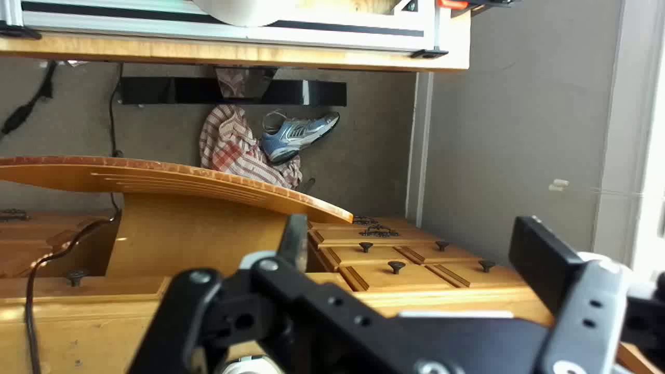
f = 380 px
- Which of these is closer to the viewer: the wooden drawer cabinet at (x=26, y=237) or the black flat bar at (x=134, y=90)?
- The wooden drawer cabinet, it seems.
